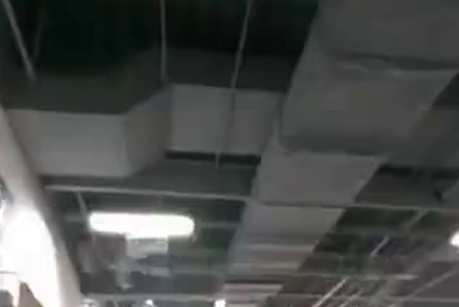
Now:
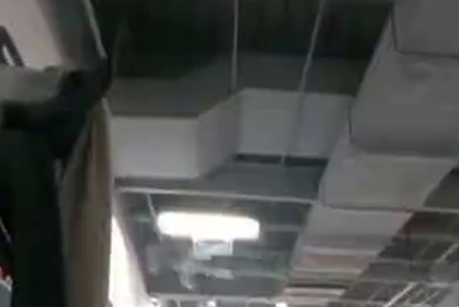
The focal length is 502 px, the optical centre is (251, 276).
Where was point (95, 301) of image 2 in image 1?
out of view
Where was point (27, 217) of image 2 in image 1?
out of view
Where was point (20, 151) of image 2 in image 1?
out of view
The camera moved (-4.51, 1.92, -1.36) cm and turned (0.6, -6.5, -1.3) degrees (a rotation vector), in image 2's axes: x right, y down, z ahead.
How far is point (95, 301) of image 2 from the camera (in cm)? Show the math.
In image 1: out of view, so can't triangulate
Depth by eye: about 45.6 cm
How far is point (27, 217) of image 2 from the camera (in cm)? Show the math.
In image 1: out of view, so can't triangulate
Depth by eye: about 35.4 cm
